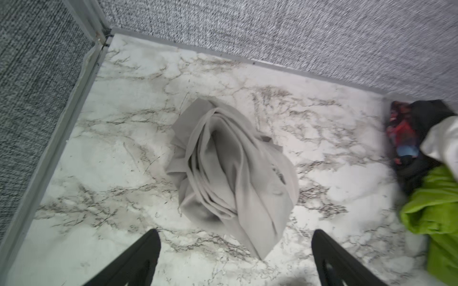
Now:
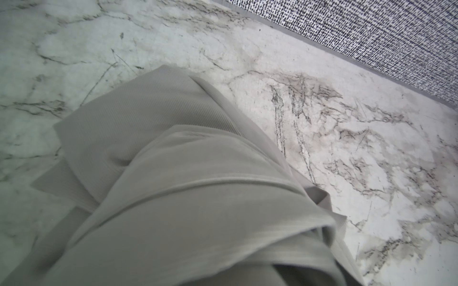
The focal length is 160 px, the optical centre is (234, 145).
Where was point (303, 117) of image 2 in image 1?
[269, 106]
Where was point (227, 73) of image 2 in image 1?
[231, 90]
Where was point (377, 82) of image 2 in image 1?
[317, 84]
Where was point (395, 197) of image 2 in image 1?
[322, 142]
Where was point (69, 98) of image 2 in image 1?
[176, 106]
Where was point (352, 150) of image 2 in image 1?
[297, 120]
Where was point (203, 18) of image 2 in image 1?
[219, 67]
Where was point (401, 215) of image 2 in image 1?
[325, 151]
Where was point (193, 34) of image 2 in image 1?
[215, 75]
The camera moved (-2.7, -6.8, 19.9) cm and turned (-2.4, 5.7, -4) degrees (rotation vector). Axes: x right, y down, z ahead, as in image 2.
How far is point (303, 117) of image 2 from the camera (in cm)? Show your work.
Same point in image 1: (269, 106)
Lens distortion: small
Corrected for the turn = (269, 106) rotated by (2.4, -5.7, 4) degrees = (256, 102)
Disparity in x = 256 - 303 = -47 px
Pixels from centre = 256 - 234 = 22 px
Depth = (focal length · move right - pixels from centre · move ahead) / disparity = (160 · (-2.7) - 22 · 19.9) / (-47) = (-432 - 437.8) / (-47) = -869.8 / (-47) = 18.5 cm
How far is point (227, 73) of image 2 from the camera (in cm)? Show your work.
Same point in image 1: (231, 90)
Lens distortion: small
Corrected for the turn = (231, 90) rotated by (2.4, -5.7, 4) degrees = (219, 81)
Disparity in x = 219 - 227 = -8 px, too small to triangulate
Depth ≈ 16.2 cm
